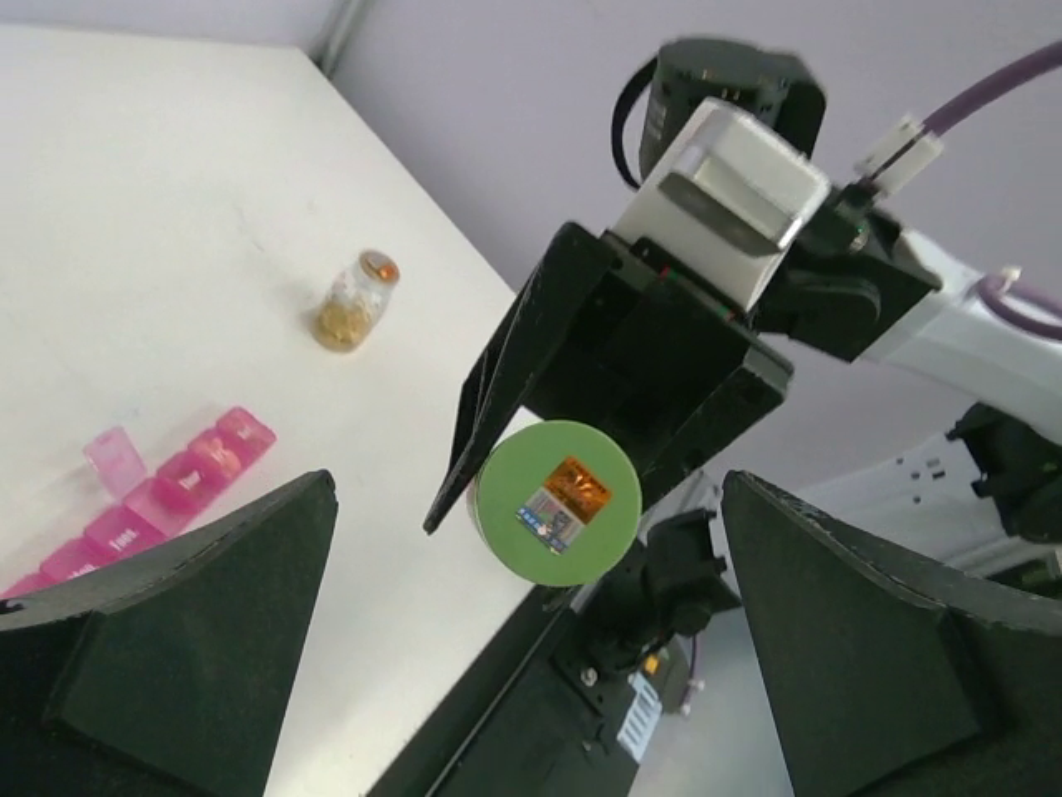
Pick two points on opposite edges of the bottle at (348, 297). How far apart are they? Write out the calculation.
Actual size ≈ 4.8 cm
Opposite edges: (331, 287), (380, 315)
Size in the image = √((380 - 331)² + (315 - 287)²) = 56 px
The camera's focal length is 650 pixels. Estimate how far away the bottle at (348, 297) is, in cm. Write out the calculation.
Distance = focal length · actual size / size in the image = 650 · 4.8 / 56 = 55.7 cm
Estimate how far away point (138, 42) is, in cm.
68.0
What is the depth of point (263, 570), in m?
0.110
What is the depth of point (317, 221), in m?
0.690
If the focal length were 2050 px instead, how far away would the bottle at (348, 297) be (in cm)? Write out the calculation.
Distance = focal length · actual size / size in the image = 2050 · 4.8 / 56 = 175.7 cm
